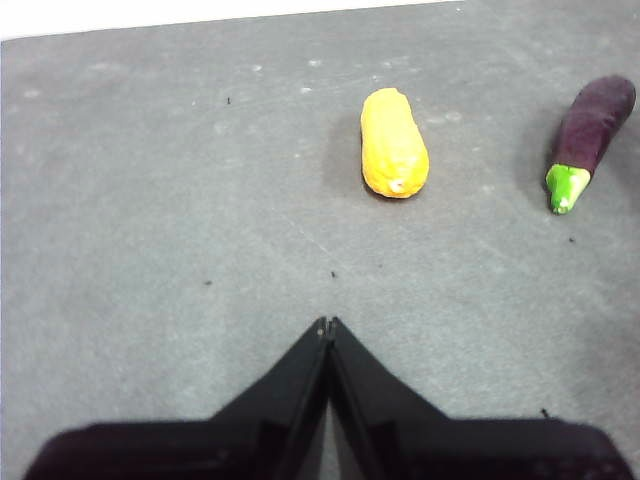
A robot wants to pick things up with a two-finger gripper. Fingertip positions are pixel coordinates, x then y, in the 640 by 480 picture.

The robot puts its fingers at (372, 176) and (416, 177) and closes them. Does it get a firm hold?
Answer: No

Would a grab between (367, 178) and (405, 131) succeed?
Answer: No

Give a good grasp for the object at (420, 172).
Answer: [[339, 153], [437, 153]]

